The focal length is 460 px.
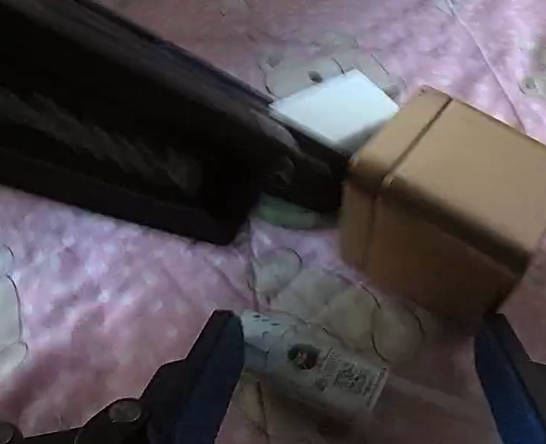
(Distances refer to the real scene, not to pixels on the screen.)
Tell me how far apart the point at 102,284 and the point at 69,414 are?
0.045 meters

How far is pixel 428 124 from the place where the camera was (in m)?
0.119

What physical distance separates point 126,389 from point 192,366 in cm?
4.7

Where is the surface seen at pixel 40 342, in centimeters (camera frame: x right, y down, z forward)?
(-7.9, 4.0, 13.8)

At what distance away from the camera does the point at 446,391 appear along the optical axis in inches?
4.71

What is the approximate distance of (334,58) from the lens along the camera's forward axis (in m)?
0.207

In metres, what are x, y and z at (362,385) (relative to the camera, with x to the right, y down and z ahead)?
(0.022, 0.043, 0.113)

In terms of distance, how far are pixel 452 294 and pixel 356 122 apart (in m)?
0.062

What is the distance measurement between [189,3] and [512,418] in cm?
25.7

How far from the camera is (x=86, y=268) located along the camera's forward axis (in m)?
0.153

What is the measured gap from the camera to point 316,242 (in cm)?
15.2

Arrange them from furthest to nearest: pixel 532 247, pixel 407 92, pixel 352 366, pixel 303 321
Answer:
pixel 407 92 > pixel 303 321 > pixel 352 366 > pixel 532 247

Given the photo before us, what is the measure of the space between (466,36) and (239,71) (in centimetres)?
12.0

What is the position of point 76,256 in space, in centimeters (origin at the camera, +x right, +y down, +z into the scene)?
(-7.1, 1.3, 15.6)

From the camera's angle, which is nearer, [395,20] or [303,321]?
[303,321]

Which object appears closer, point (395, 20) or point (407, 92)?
point (407, 92)

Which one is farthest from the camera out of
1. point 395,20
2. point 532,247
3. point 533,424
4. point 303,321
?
point 395,20

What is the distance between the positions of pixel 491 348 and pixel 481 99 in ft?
0.425

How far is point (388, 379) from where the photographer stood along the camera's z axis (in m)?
0.124

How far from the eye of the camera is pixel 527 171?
107mm

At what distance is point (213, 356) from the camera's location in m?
0.099

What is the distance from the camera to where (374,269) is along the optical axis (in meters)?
0.136

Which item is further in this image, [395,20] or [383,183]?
[395,20]
